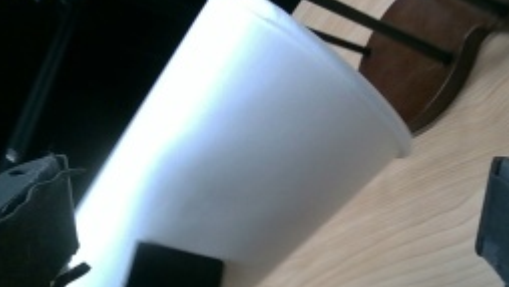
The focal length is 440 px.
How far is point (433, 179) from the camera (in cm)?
25.0
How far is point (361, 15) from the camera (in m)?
0.229
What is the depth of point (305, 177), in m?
0.109
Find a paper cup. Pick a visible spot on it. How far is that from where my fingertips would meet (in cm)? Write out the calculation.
Where the fingertips would meet: at (273, 173), depth ~ 11.2 cm
Paper cup: at (265, 133), depth ~ 10.3 cm
Ahead = object depth - fingertip depth = 10.3 - 11.2 = -0.9 cm
Right of the fingertips ~ -0.3 cm
Down from the fingertips ~ -1.0 cm
Straight-line distance = sqrt(ahead**2 + right**2 + down**2) = sqrt((-0.9)**2 + (-0.3)**2 + (-1.0)**2) = 1.4 cm
